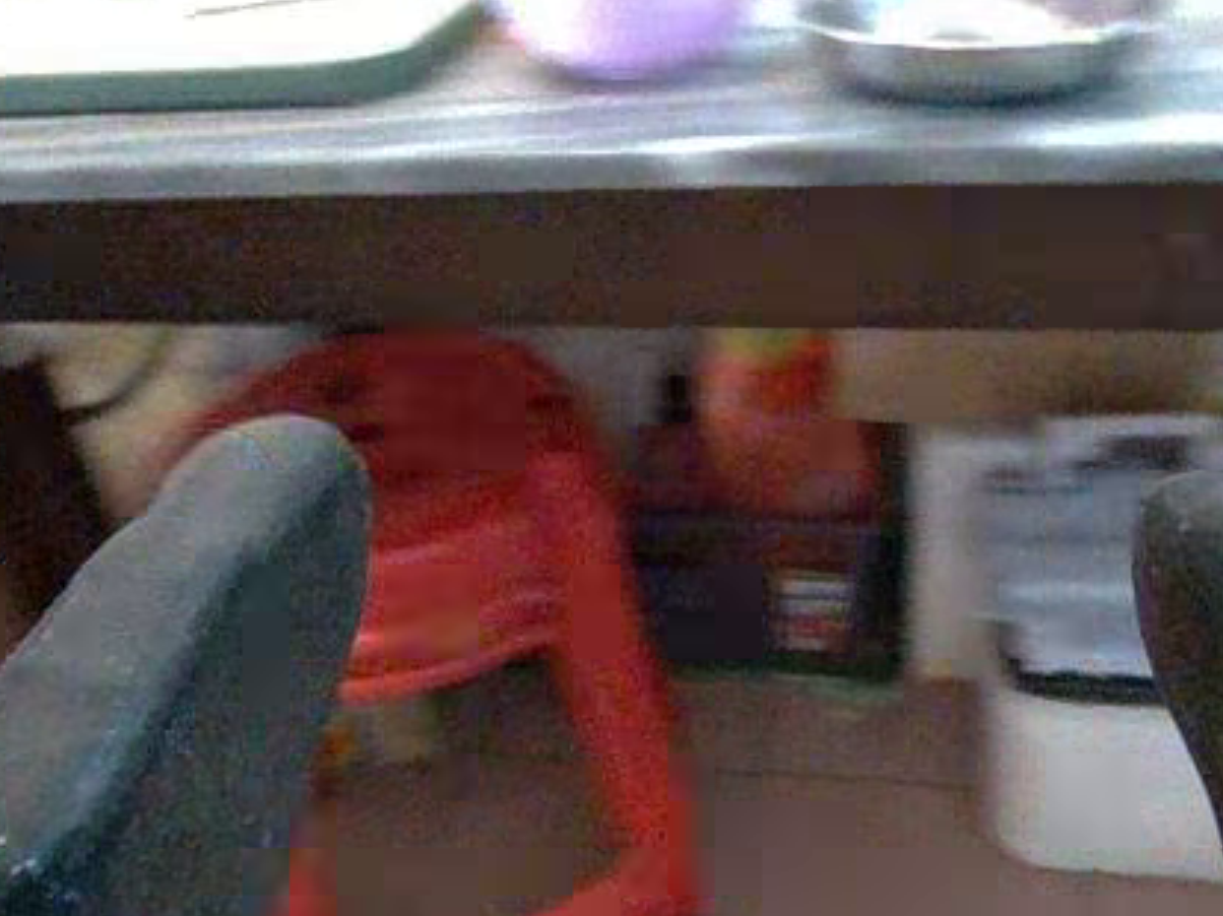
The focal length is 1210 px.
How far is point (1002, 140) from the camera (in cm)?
44.1
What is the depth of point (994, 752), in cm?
97.1
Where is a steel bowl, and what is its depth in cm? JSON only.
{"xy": [999, 51], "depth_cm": 44.2}
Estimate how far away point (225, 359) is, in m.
1.051
